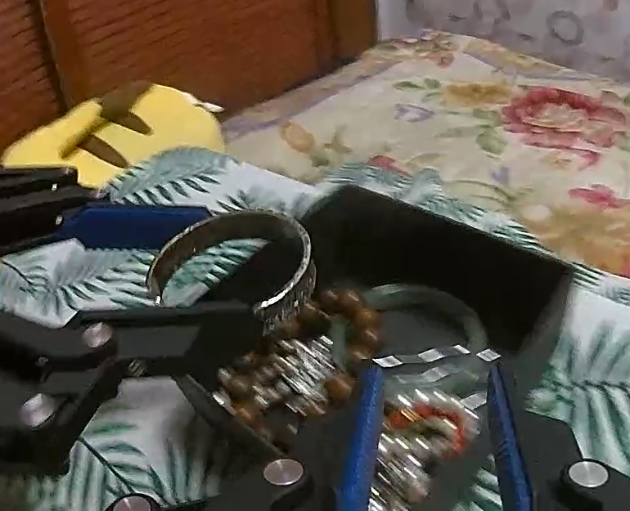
Give the depth of point [452, 419] relative to the camera. (in cm) A rough figure will do. Digits only.

19

How far back from the lens is point [93, 132]? (in cm) A rough figure will do. Digits only.

69

Between point [93, 132] and point [286, 484], how far is it? (in cm) A rough figure will do. Digits only.

73

Tell me how far into the scene point [350, 58] sits, measured from the camera. (in cm) A rough figure will do. Digits only.

132

